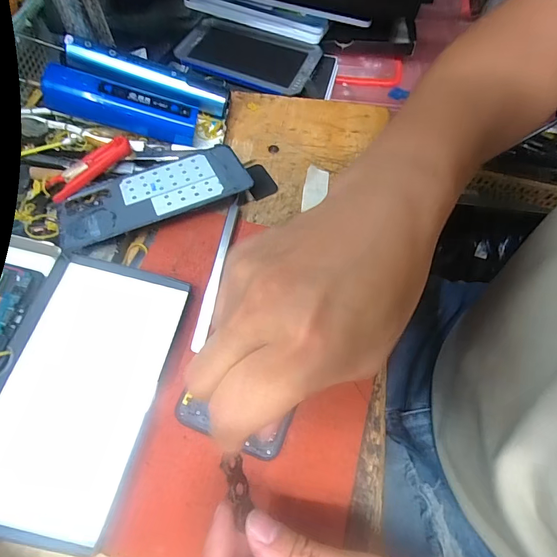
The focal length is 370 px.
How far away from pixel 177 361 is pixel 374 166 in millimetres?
192

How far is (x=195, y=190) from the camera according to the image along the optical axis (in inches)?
12.50

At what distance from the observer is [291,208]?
0.349 metres

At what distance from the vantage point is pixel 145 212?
303mm

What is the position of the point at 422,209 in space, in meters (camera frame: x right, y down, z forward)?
(0.068, -0.033, 0.174)

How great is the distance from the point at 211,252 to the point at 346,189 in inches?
6.28

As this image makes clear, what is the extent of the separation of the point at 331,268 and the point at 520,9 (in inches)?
9.70

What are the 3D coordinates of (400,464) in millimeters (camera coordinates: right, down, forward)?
(123, 189, 375)

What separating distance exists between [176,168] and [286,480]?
27.0cm

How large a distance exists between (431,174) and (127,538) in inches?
10.54

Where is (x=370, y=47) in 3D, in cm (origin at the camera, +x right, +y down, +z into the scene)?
(11.8, -29.7, 47.6)

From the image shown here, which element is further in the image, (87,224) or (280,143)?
(280,143)

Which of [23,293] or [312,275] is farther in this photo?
[23,293]

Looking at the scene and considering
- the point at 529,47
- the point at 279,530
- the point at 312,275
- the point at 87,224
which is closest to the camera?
the point at 312,275

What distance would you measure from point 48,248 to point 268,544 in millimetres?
255

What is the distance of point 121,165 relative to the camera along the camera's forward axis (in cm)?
35.0

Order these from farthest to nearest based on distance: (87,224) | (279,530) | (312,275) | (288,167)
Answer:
(288,167) > (87,224) > (279,530) > (312,275)

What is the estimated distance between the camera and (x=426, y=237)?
171 mm

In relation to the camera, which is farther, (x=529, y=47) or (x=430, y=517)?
(x=430, y=517)

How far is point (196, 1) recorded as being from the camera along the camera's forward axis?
45.9 cm

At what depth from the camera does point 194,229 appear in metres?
0.327

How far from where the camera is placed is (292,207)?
34.9cm

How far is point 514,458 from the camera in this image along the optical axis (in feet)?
0.840
